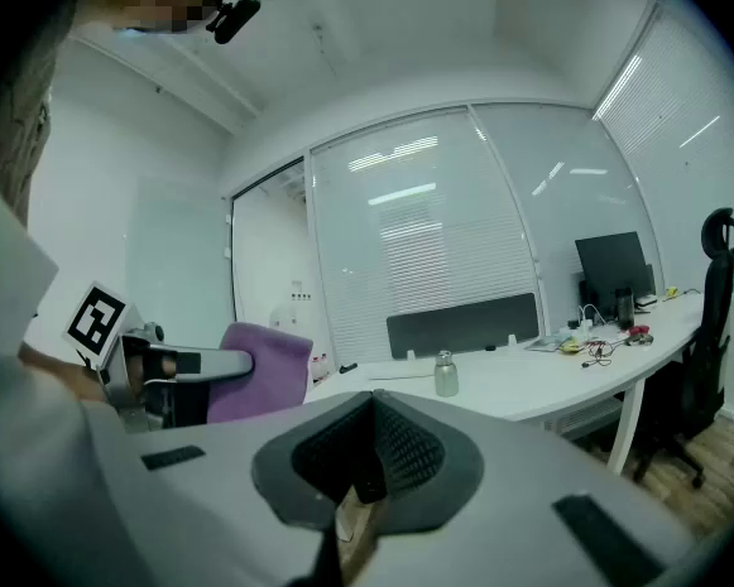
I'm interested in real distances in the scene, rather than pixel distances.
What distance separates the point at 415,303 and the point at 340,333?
485 millimetres

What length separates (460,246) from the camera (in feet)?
3.155

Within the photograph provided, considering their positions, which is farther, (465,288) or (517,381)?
(465,288)

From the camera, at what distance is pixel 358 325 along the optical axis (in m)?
1.117

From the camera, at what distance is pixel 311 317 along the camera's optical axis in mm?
2638

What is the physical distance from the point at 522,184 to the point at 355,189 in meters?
1.045

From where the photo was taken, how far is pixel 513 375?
1.726 feet

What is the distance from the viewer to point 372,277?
110.9 centimetres

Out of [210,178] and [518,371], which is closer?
[518,371]

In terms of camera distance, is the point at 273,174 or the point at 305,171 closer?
the point at 305,171

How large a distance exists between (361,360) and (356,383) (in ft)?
1.040

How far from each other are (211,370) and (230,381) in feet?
0.078

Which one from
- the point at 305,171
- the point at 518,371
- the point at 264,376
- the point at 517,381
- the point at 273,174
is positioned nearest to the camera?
the point at 264,376

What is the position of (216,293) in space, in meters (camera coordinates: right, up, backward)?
(-1.280, 0.007, -1.391)

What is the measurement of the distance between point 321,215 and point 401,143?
29.41 inches

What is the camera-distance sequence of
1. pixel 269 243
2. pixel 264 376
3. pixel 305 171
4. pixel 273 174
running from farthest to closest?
pixel 269 243 → pixel 273 174 → pixel 305 171 → pixel 264 376

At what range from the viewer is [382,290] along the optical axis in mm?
1084

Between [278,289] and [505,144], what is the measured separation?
248.5cm

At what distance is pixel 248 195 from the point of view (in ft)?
5.741

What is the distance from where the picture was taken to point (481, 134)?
0.941 metres

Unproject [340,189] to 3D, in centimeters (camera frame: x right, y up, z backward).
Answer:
(-18.4, 71.3, -122.2)

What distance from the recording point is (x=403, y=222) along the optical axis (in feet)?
3.510

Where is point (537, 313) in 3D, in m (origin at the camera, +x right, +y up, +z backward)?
(0.890, -0.100, -0.794)
